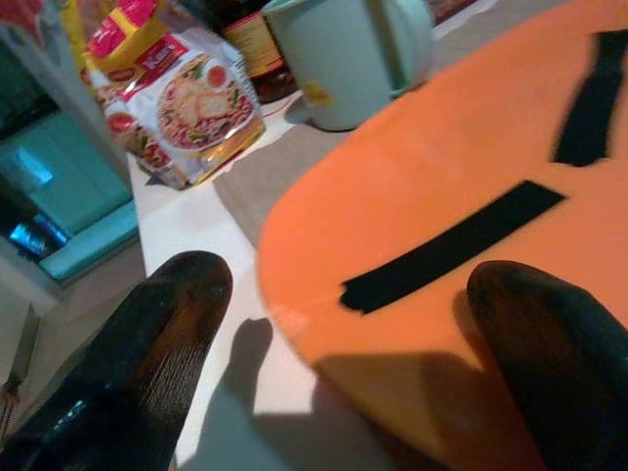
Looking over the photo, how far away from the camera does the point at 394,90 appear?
0.233m

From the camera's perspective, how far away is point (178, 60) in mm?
278

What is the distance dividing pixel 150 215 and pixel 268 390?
0.200 m

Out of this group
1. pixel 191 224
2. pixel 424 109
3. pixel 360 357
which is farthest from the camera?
pixel 191 224

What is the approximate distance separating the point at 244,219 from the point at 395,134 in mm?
94

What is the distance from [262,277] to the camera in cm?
15.3

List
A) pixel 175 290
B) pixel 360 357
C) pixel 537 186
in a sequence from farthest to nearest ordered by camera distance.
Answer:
pixel 537 186 > pixel 360 357 > pixel 175 290

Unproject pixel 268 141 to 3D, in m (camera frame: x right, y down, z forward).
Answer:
(-0.037, -0.071, 0.302)

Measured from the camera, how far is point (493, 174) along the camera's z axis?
156 millimetres

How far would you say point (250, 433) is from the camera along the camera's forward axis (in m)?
0.122

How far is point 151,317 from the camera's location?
2.67 inches

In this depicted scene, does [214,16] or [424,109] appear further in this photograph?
[214,16]

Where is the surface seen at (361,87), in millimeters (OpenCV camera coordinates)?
(25, -86, 232)

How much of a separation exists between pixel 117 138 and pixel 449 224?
0.766 ft

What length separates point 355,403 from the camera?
0.108 meters

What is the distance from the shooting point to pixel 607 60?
17.8 cm

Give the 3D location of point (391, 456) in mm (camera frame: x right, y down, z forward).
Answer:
(18, 54, 99)

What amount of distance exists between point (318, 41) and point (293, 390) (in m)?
0.182

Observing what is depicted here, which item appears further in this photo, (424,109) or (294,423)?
(424,109)

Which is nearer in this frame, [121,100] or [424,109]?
[424,109]

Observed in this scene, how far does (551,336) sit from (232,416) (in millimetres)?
100

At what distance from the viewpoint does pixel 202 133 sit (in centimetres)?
28.4

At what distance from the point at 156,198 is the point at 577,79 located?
0.276 metres
